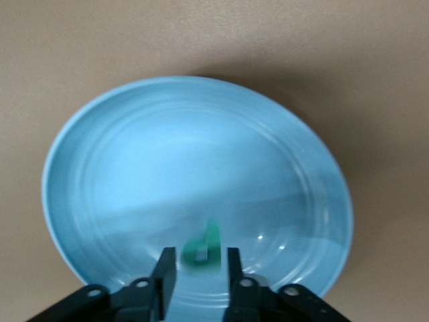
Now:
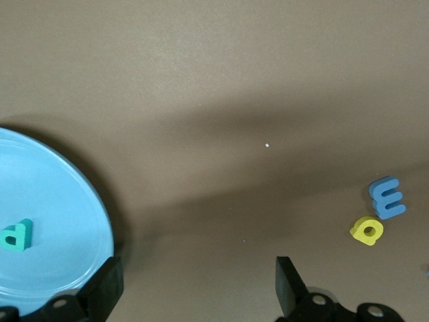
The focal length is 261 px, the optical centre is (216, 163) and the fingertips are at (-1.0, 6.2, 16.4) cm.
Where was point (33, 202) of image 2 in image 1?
[224, 192]
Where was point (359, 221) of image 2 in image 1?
out of view
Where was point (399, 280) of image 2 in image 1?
out of view
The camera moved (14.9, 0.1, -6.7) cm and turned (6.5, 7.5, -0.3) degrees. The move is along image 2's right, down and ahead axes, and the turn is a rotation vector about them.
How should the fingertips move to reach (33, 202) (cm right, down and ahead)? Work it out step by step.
In image 1: (224, 192)
Lens distortion: small
With the camera's turn undone = (224, 192) rotated by (-6.5, -7.5, 0.3) degrees = (189, 223)
Disparity in x = 189 − 33 = 156 px
Pixels from centre = 189 − 216 = -27 px
Depth = (focal length × move right − pixels from centre × move ahead) ÷ disparity = (261 × 14.9 − (-27) × (-6.7)) ÷ 156 = (3888.9 − 180.9) ÷ 156 = 3708 ÷ 156 = 23.8 cm
Right of the camera ≈ -17.0 cm
Down from the camera ≈ 3.6 cm
From the fingertips = (right, down, depth) − fingertips = (-17.0, 3.6, 23.8) − (-1.0, 6.2, 16.4) = (-16.0, -2.6, 7.4) cm
Between the fingers? no
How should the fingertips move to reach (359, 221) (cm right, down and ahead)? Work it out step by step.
In image 1: out of view, so can't triangulate
Estimated depth ≈ 24.0 cm
Right of the camera ≈ 13.3 cm
Down from the camera ≈ 5.4 cm
From the fingertips = (right, down, depth) − fingertips = (13.3, 5.4, 24.0) − (-1.0, 6.2, 16.4) = (14.3, -0.8, 7.6) cm
Between the fingers? no
